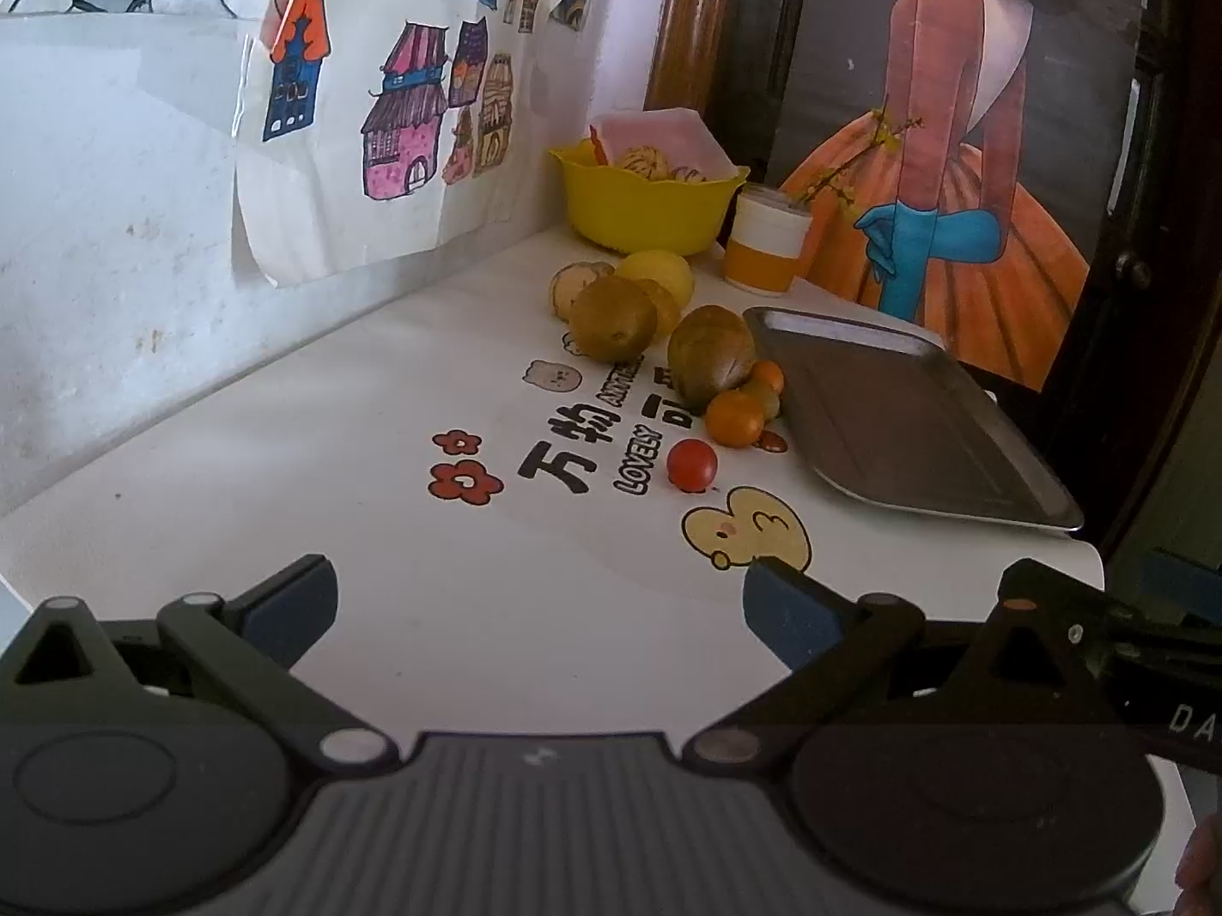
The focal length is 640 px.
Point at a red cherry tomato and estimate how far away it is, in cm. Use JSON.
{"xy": [691, 462], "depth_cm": 28.1}
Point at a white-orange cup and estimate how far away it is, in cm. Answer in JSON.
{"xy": [769, 240], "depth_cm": 59.9}
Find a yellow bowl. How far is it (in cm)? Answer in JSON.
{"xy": [642, 202], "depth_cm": 58.4}
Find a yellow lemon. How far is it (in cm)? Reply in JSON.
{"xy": [655, 269], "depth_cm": 46.4}
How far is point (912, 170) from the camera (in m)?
0.806
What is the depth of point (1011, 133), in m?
0.716
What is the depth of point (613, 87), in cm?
72.3
